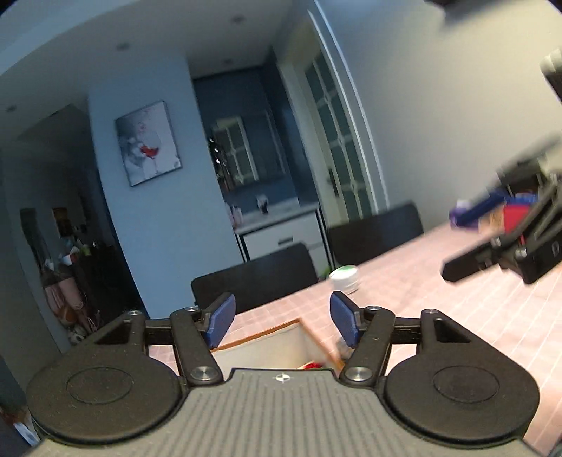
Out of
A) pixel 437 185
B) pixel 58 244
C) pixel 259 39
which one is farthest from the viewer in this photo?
pixel 58 244

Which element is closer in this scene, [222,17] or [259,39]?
[222,17]

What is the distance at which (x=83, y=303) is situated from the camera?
82.71 inches

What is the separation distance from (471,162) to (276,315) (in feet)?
2.924

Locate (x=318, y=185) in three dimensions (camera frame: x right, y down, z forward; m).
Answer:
(0.293, -0.406, 2.145)

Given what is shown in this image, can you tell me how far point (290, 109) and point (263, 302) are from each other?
1865mm

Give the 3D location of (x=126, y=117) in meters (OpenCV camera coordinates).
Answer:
(-1.208, -0.904, 1.621)

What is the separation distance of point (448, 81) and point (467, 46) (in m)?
0.183

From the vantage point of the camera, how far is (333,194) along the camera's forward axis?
2166mm

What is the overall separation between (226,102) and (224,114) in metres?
0.141

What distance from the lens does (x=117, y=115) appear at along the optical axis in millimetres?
1600

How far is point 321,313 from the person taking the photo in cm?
63.6

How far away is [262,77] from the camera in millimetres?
2451

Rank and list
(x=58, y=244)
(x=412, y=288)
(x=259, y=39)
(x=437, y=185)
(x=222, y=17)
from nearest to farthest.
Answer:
(x=412, y=288) < (x=437, y=185) < (x=222, y=17) < (x=259, y=39) < (x=58, y=244)

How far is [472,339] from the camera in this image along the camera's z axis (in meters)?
0.066

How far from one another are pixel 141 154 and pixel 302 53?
1494mm

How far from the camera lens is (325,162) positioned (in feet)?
6.947

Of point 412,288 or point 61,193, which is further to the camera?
point 61,193

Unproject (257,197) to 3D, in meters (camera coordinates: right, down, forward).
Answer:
(-0.247, -0.364, 2.568)

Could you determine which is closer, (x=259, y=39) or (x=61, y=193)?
(x=259, y=39)

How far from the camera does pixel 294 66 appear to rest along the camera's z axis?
6.361ft

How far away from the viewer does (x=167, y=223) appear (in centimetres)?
184.1

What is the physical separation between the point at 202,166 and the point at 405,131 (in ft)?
4.655
